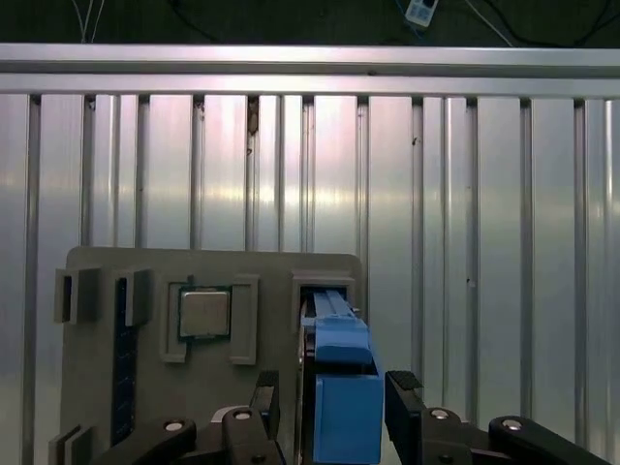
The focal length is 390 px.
the memory stick at x=124, y=358 z-depth - 251 millimetres
the grey holder plate at x=108, y=271 ↔ the spot at x=228, y=277 distance - 84 millimetres
camera range to the processor chip at x=205, y=312 - 257 millimetres
distance from the spot at x=348, y=342 to the memory stick at x=124, y=358 - 196 millimetres
depth reading for the grey holder plate at x=108, y=271 - 266 millimetres
the spot at x=115, y=157 camera distance - 280 millimetres
